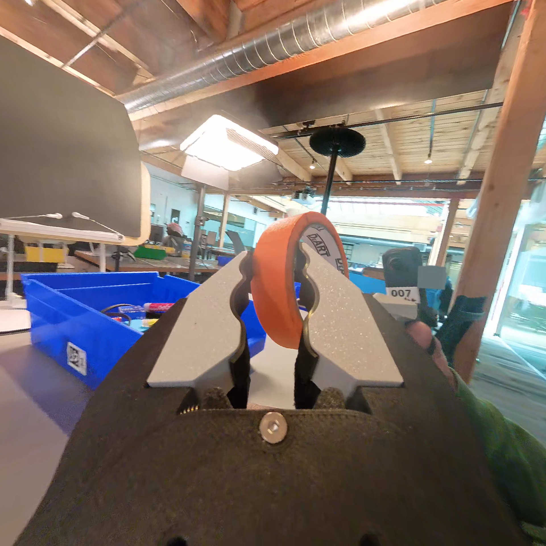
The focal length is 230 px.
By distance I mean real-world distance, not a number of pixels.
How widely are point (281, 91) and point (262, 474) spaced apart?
308.6 cm

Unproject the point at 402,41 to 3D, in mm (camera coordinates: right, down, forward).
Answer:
(1030, -1837, 1821)

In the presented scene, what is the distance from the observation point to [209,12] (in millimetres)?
2183

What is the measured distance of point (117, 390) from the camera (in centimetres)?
6.1

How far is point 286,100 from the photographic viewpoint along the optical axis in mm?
2387

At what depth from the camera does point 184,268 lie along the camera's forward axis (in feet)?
6.823

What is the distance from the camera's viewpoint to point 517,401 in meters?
2.164

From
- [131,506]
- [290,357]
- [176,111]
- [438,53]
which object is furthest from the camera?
[176,111]

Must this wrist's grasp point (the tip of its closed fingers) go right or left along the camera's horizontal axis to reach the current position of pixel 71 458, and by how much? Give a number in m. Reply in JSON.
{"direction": "left", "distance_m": 0.044}

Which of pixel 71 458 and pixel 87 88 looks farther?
pixel 87 88

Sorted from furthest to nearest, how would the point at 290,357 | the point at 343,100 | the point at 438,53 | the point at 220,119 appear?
the point at 343,100 → the point at 438,53 → the point at 220,119 → the point at 290,357

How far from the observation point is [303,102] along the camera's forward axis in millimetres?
2281

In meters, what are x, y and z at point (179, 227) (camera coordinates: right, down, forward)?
(-1.452, -0.712, 3.550)

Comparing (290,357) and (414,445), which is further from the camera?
(290,357)

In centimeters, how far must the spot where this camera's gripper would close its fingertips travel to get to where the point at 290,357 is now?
33.3

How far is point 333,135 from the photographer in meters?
1.560

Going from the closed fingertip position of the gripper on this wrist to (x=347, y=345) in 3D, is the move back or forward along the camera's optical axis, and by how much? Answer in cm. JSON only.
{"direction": "back", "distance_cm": 7.9}

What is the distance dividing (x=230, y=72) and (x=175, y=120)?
192.6 cm

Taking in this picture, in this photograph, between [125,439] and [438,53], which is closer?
[125,439]

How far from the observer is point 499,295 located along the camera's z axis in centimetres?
460.7

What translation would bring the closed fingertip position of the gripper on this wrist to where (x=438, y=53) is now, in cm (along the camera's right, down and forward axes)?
(122.5, -161.2, 154.6)

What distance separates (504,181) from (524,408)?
6.957ft

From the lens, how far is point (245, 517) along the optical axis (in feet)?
0.128

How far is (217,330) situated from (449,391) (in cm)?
6.9

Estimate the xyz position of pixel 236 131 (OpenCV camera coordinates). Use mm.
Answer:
(-94, -369, 595)

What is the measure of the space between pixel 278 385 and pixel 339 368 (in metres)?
0.305

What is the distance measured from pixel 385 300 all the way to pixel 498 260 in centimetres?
171.4
